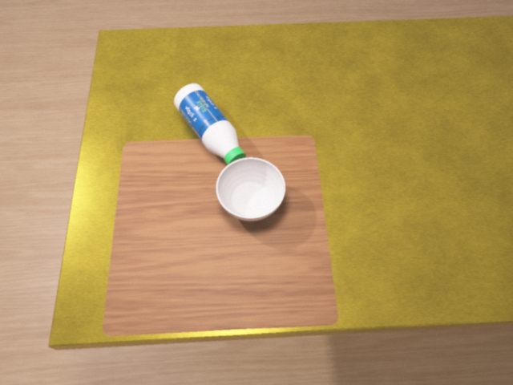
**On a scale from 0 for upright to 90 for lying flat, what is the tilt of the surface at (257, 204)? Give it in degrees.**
90

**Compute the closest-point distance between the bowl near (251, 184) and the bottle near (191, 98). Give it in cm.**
0.7

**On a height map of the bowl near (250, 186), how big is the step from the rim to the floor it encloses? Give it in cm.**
3.6

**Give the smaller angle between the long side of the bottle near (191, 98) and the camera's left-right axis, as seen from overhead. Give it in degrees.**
56

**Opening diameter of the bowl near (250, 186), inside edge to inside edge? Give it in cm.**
9.1

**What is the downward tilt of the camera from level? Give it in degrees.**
62

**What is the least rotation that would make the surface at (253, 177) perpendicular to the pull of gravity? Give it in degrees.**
48

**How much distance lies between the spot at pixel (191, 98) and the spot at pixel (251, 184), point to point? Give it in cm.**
16.0

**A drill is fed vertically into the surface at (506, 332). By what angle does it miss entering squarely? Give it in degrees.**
0

